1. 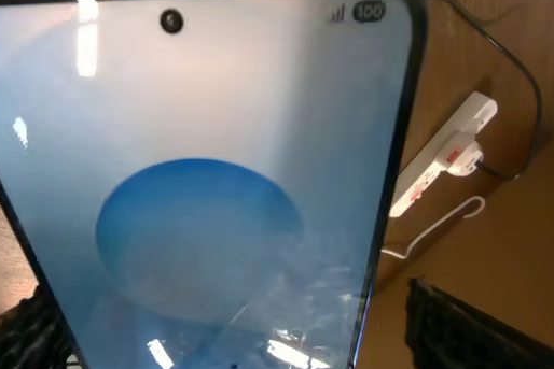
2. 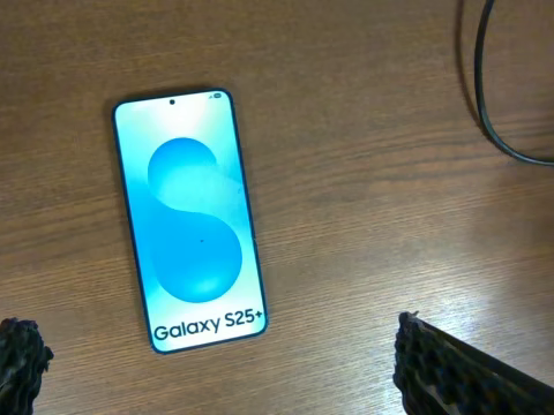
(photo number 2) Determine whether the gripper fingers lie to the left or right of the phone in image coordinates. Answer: right
